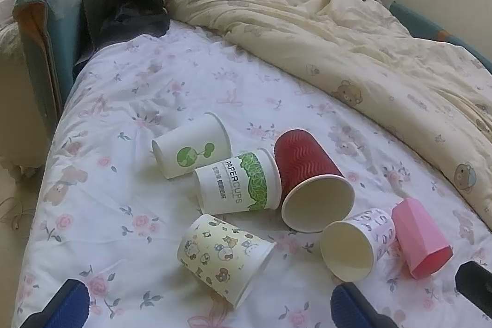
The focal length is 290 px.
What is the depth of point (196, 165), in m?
0.340
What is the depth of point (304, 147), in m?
0.331
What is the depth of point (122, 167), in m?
0.352
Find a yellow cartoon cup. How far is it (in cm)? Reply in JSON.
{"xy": [226, 256], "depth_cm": 23.0}
